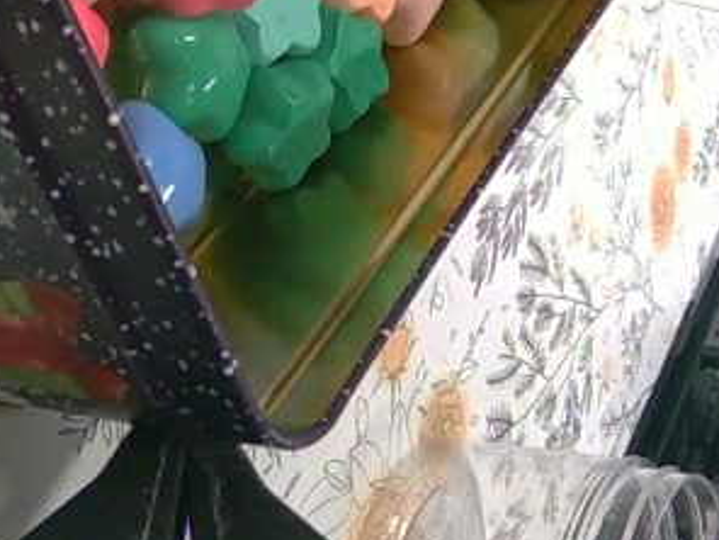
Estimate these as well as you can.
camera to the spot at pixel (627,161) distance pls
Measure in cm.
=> 40.2 centimeters
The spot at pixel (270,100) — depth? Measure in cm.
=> 15.9 centimeters
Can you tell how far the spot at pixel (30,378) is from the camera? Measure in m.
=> 0.120 meters
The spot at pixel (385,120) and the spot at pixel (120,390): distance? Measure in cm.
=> 9.3 centimeters
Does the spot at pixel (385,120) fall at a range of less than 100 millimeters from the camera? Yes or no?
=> no
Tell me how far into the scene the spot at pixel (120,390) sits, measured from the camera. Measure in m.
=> 0.110 meters
